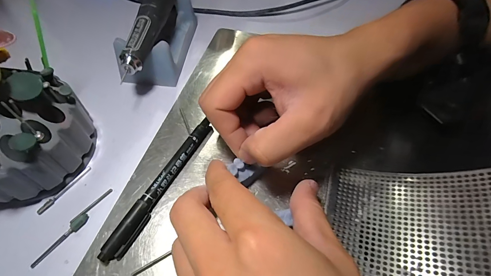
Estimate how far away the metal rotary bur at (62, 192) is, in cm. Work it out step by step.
Edges: (37, 214), (89, 166)
True size parallel to the image plane ≈ 5.7 cm
Size in the image = √((89 − 37)² + (214 − 166)²) = 71 px
Focal length ≈ 270 px
Depth = focal length × true size / size in the image = 270 × 5.7 / 71 = 21.7 cm
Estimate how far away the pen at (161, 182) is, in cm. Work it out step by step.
Edges: (207, 118), (103, 263)
True size parallel to the image plane ≈ 13.7 cm
Size in the image = √((207 − 103)² + (263 − 118)²) = 178 px
Depth = focal length × true size / size in the image = 270 × 13.7 / 178 = 20.8 cm
